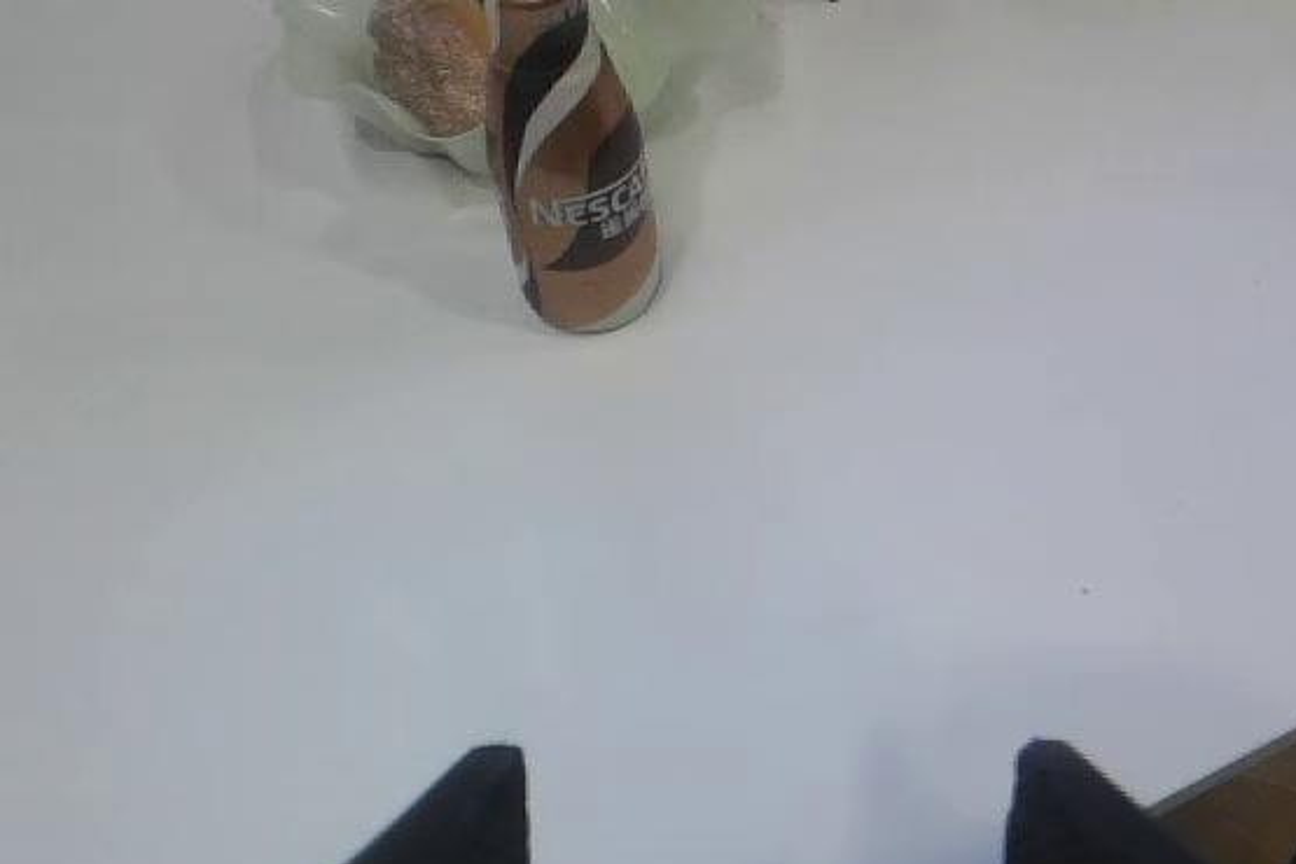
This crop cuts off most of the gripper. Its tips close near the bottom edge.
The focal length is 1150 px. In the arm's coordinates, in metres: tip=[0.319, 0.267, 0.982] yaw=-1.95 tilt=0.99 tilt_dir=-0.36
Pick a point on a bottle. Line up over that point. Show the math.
Bottle: pixel (568, 164)
Where the gripper would land: below the picture
Gap right in the picture ≈ -0.072 m
Gap up in the picture ≈ 0.289 m
Picture right, in the arm's axes = (cos(yaw), sin(yaw)) = (cos(-1.95), sin(-1.95)) = (-0.370, -0.929)
Picture up, in the arm's axes = (-sin(yaw), cos(yaw)) = (0.929, -0.370)
Move = gap right × picture right + gap up × picture up = -0.072 × (-0.370, -0.929) + 0.289 × (0.929, -0.370) = (0.295, -0.040) m
New position = tip + move = (0.319, 0.267) + (0.295, -0.040) = (0.614, 0.227) m
Distance to move = √(0.295² + (-0.040)²) = 0.298 m
Lined up before the move (within 0.02 m)? 0.298 ≥ 0.02, so no
